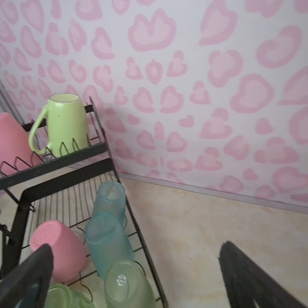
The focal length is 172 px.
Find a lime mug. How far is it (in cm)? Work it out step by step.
Location: (65, 125)
Endpoints: (30, 130), (87, 120)
Apparent size = √((87 − 30)² + (130 − 120)²) = 58 px
Physical size ≈ 10.8 cm
Depth = focal length × physical size ÷ apparent size = 172 × 10.8 ÷ 58 = 32.0 cm
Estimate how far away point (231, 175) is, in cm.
45.2
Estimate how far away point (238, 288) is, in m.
0.076
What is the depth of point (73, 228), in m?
0.447
